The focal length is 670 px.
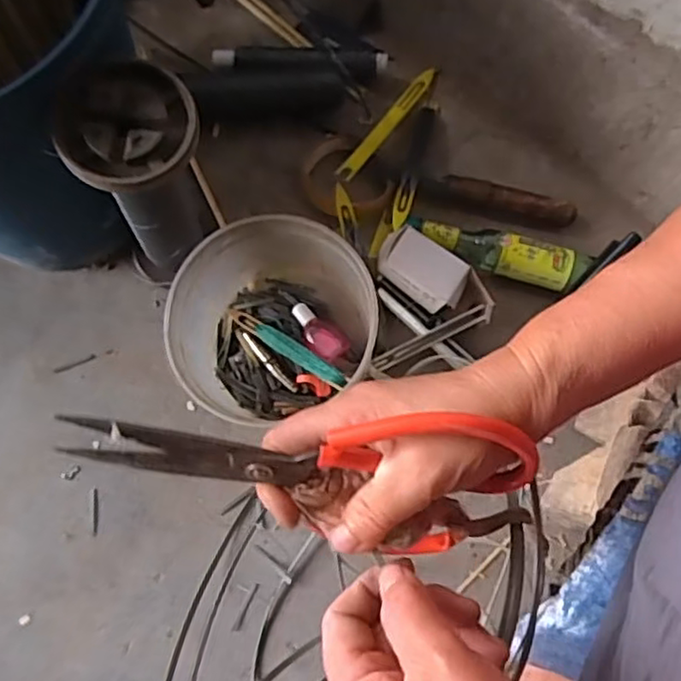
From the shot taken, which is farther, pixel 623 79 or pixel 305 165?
pixel 305 165

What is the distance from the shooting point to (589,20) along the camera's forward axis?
0.575 metres

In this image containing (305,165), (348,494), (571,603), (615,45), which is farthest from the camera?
(305,165)

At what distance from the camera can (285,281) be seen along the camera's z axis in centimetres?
62.2

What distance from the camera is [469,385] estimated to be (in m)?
0.289

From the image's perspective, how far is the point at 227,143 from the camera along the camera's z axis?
67.0cm

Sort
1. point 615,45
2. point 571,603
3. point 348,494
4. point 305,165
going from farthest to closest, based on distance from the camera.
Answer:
point 305,165
point 615,45
point 571,603
point 348,494

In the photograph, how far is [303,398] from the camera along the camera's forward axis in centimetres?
58.3

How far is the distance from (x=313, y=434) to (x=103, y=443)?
0.352 m

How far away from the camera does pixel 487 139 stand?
680mm

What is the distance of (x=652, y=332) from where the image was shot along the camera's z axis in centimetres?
29.0

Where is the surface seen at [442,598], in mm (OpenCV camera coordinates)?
(44, 112, 290)

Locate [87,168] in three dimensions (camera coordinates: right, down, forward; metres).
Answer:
(-0.152, -0.103, 0.403)

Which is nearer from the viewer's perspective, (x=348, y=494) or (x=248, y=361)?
(x=348, y=494)

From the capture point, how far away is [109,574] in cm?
57.1

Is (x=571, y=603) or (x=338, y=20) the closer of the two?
(x=571, y=603)

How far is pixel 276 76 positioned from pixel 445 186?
0.198m

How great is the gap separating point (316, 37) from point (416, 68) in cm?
11.0

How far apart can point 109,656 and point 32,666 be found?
0.060m

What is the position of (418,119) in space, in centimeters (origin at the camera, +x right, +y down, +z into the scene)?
(8.0, -22.5, 68.0)

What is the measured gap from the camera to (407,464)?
28.0 centimetres

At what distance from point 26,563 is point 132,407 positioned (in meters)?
0.155

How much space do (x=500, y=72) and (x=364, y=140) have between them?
153 mm
